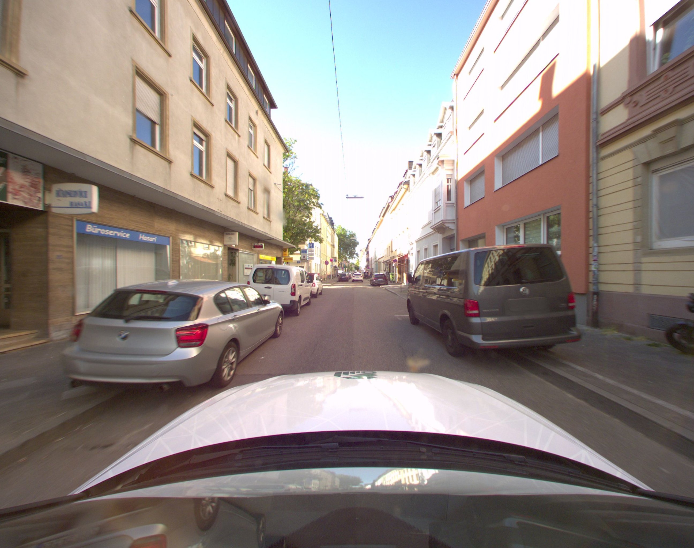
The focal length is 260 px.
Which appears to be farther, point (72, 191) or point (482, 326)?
point (72, 191)

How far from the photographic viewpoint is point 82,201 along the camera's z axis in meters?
5.17

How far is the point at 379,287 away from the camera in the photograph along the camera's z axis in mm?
27098

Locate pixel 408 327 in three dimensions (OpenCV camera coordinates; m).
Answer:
(1.59, 1.52, 7.29)

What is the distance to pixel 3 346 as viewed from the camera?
461 centimetres

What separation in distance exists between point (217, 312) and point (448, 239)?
51.4 ft

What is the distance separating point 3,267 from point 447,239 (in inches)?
701

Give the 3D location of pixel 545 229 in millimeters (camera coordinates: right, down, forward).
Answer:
(6041, -1334, 8113)

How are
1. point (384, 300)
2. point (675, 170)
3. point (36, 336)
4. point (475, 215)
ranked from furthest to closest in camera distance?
1. point (384, 300)
2. point (475, 215)
3. point (36, 336)
4. point (675, 170)

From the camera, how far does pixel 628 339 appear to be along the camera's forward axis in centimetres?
508

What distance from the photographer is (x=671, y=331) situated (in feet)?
14.0

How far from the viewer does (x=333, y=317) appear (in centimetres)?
890

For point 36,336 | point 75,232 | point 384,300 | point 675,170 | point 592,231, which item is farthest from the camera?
point 384,300

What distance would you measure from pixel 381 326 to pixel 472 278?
11.6ft

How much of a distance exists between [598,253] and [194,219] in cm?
1248

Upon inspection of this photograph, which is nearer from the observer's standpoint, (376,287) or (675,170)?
(675,170)

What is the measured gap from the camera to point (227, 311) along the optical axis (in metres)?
3.86

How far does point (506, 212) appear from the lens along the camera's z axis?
31.5 feet

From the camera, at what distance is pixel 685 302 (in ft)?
13.0

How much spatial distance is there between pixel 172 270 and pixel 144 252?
911 millimetres

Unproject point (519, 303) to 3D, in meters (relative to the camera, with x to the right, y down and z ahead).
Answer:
(2.64, 0.48, 4.09)

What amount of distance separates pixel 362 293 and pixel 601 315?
13613 mm

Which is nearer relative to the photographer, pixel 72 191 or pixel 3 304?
pixel 72 191
